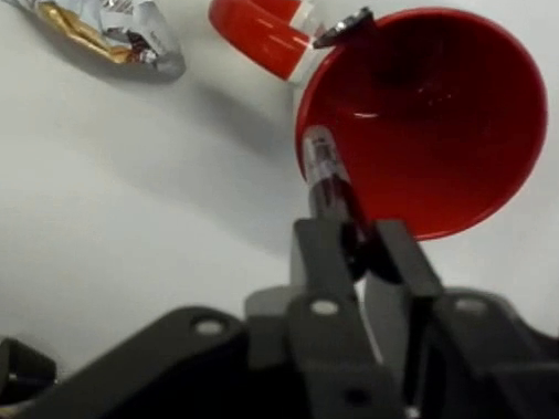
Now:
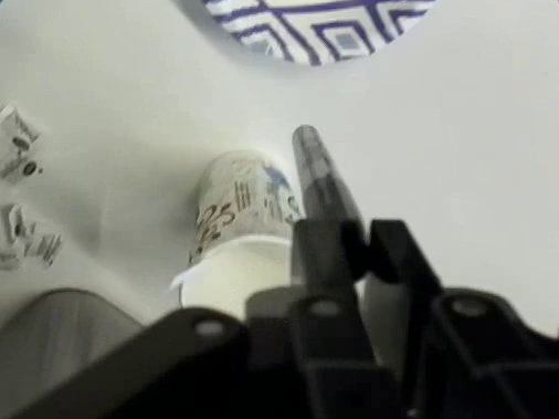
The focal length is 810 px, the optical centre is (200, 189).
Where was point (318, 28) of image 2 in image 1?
out of view
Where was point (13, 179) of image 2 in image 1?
out of view
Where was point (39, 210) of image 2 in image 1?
out of view
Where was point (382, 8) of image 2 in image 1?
out of view
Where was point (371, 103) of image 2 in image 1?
out of view
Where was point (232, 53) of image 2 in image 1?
out of view
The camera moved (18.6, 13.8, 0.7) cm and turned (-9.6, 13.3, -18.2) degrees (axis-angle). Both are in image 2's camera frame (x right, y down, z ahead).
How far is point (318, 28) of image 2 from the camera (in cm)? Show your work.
In image 1: out of view, so can't triangulate
Depth ≈ 47.4 cm
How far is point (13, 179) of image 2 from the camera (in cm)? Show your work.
In image 1: out of view, so can't triangulate
Depth ≈ 55.7 cm
